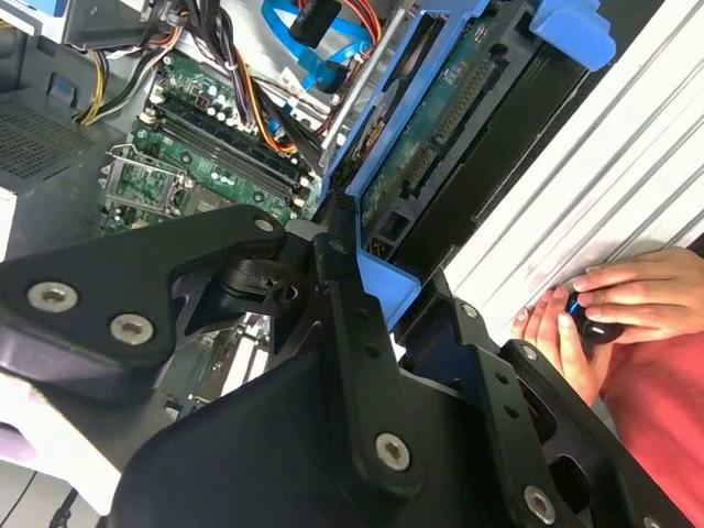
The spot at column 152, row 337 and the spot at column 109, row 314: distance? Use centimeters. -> 0.7 centimeters
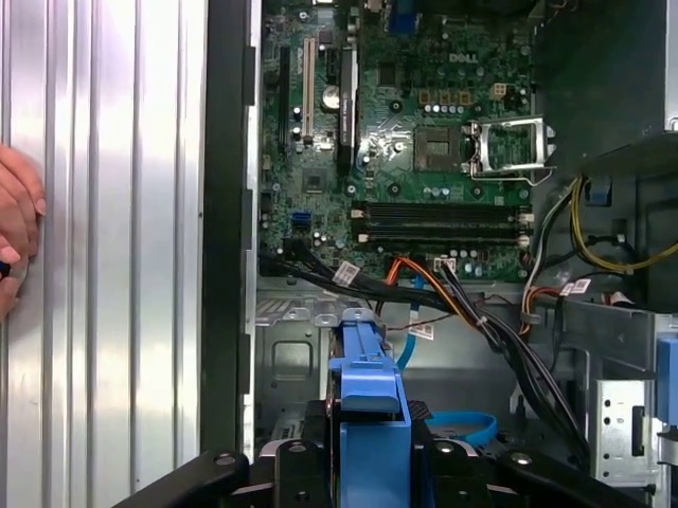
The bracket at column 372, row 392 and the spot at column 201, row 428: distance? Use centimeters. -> 12.6 centimeters
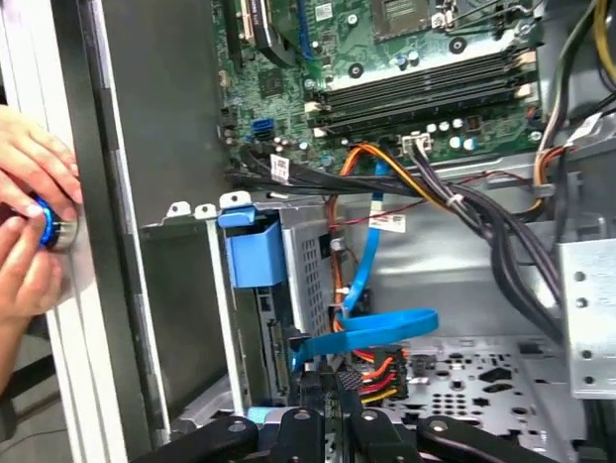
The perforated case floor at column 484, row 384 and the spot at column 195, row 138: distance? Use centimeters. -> 26.7 centimeters
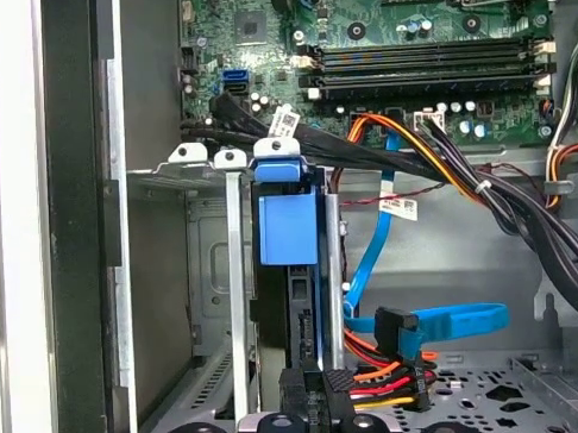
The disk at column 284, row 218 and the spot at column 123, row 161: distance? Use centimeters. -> 6.3 centimeters
